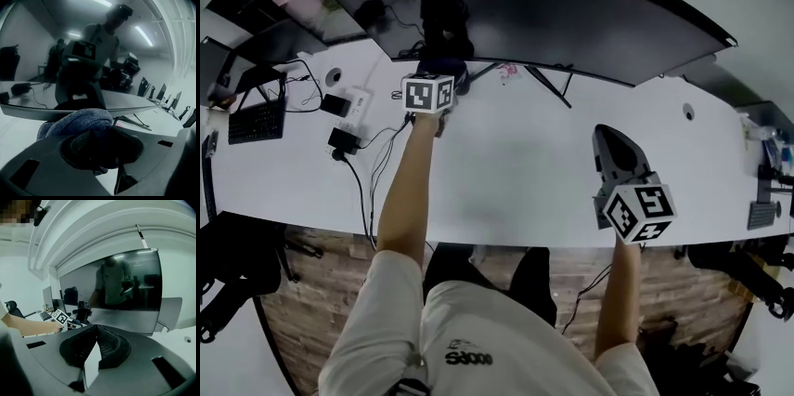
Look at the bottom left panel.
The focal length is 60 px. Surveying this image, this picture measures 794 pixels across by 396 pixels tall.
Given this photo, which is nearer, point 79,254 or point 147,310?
point 147,310

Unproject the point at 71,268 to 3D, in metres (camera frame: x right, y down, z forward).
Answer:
(-0.507, -0.557, 0.962)

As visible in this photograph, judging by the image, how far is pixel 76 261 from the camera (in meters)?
0.864

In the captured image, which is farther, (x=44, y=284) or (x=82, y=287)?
(x=44, y=284)

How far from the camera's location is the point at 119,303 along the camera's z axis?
24.1 cm

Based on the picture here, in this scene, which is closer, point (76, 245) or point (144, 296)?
point (144, 296)

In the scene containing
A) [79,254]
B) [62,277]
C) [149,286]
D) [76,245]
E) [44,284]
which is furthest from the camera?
[44,284]

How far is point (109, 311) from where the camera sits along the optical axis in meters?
0.275

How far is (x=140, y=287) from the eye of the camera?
0.185 m

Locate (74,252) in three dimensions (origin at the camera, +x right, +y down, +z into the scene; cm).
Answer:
(-39.8, -77.8, 81.0)

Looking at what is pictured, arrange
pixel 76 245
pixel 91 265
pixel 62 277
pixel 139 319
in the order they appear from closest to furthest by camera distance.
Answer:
1. pixel 139 319
2. pixel 91 265
3. pixel 62 277
4. pixel 76 245

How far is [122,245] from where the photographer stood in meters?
0.492

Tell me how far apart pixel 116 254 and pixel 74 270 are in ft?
0.798

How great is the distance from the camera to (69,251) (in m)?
0.778

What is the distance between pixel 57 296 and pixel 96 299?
147.3 centimetres

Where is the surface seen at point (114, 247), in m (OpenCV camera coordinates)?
(0.201, -0.592, 0.538)

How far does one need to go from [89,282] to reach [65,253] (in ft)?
3.442

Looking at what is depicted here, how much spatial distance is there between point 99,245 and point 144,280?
79.9 cm

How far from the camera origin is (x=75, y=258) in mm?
868

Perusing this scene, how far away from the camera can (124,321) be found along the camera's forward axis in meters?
0.249

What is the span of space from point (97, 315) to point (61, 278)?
1.293 ft

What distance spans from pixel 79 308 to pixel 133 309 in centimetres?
31.4

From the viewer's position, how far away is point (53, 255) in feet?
3.118
